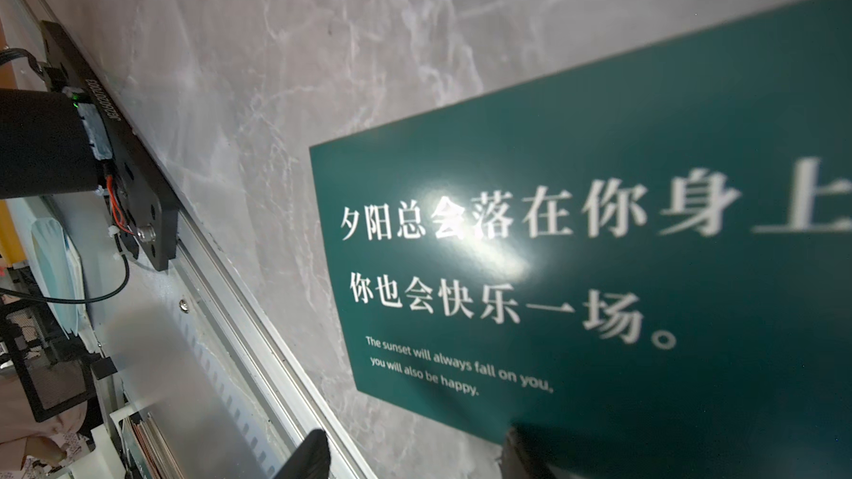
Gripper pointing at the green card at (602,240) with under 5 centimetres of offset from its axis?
no
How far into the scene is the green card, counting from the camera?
6.8 centimetres
